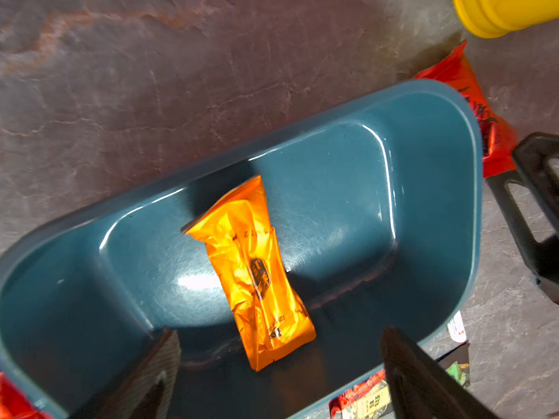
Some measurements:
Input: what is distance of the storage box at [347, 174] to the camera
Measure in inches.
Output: 7.1 inches
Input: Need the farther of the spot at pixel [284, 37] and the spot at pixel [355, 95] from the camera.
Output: The spot at pixel [355, 95]
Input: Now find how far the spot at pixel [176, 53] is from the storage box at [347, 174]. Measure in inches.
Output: 5.3 inches
